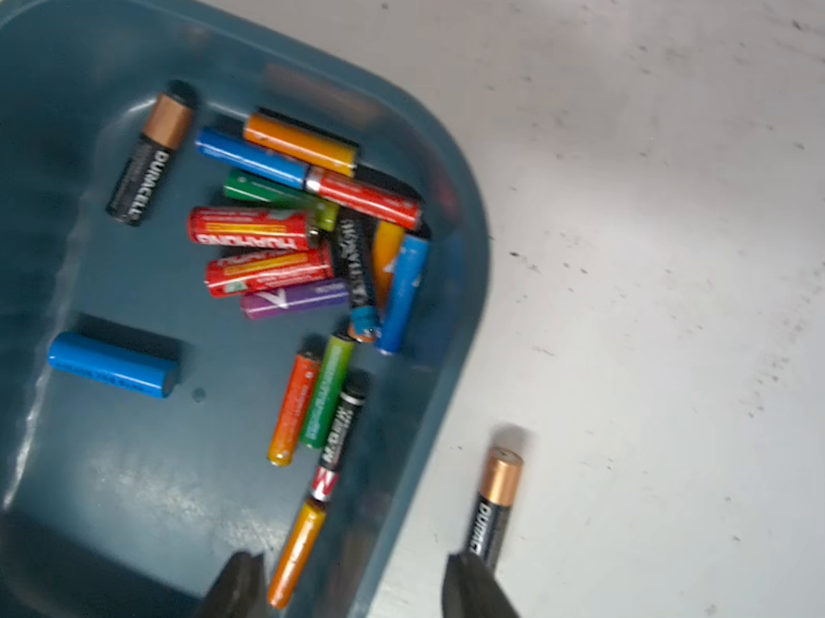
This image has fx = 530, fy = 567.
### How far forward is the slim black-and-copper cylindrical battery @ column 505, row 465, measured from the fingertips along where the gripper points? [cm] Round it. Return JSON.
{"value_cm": 8}

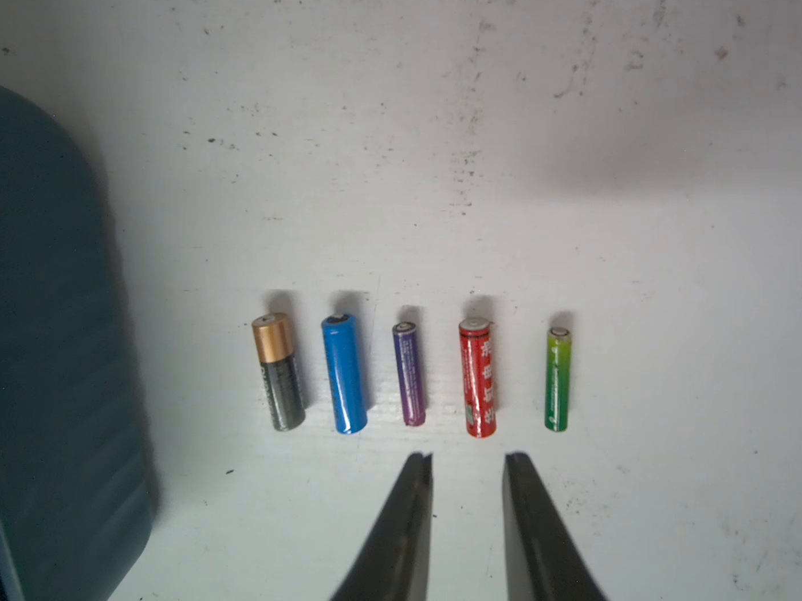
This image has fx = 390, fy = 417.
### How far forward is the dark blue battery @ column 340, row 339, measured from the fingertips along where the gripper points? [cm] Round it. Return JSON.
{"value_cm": 7}

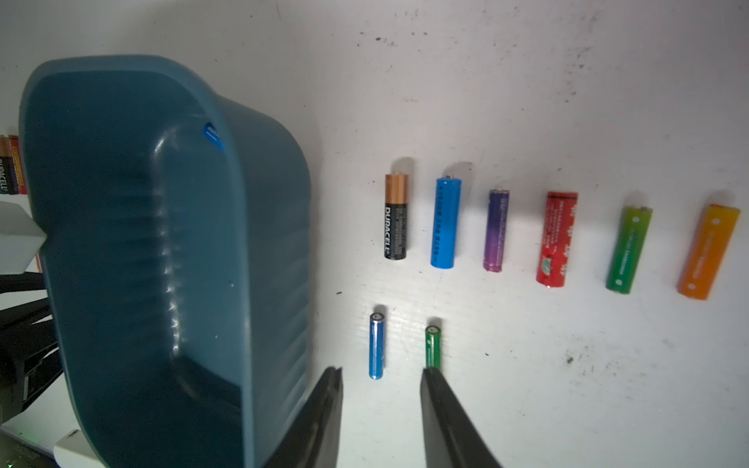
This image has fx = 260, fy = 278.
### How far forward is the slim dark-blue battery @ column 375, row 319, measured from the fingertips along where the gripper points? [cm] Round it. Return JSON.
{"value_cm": 7}

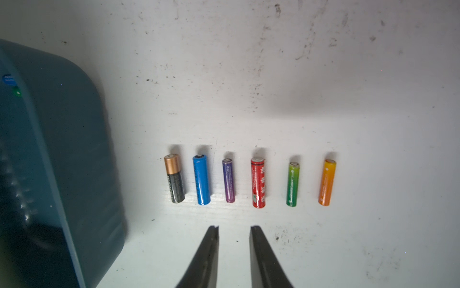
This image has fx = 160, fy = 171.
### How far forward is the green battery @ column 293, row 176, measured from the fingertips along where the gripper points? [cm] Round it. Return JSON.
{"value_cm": 7}

